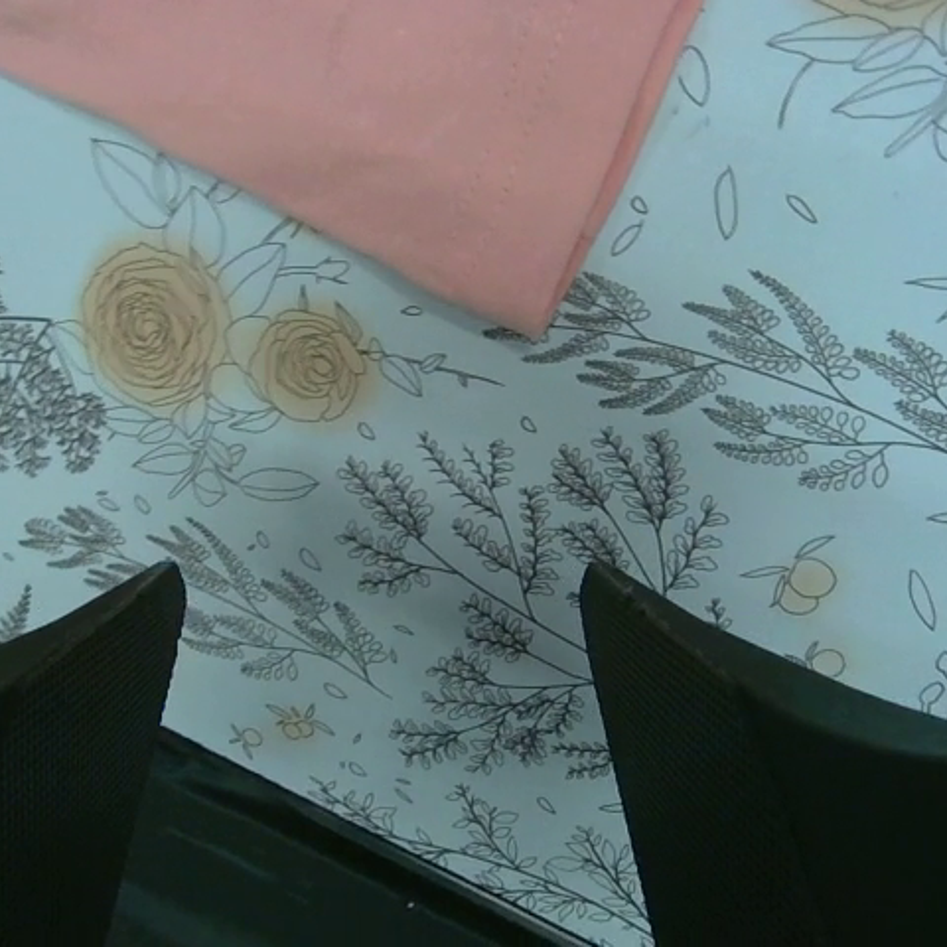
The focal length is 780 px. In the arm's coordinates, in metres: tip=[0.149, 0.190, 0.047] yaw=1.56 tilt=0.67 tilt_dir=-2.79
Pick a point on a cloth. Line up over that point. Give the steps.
Cloth: at (454, 137)
Going straight down, the gripper lands at: (424, 525)
Offset right in the picture ~ 0.006 m
Offset up in the picture ~ 0.085 m
Picture right, in the arm's axes = (cos(yaw), sin(yaw)) = (cos(1.56), sin(1.56)) = (0.011, 1.000)
Picture up, in the arm's axes = (-sin(yaw), cos(yaw)) = (-1.000, 0.011)
Move = offset right * picture right + offset up * picture up = 0.006 * (0.011, 1.000) + 0.085 * (-1.000, 0.011) = (-0.085, 0.007) m
Target = tip + move = (0.149, 0.190) + (-0.085, 0.007) = (0.064, 0.197) m
Length of the move = sqrt((-0.085)**2 + 0.007**2) = 0.085 m
Lined up already (within 0.02 m)? 0.085 >= 0.02, so no
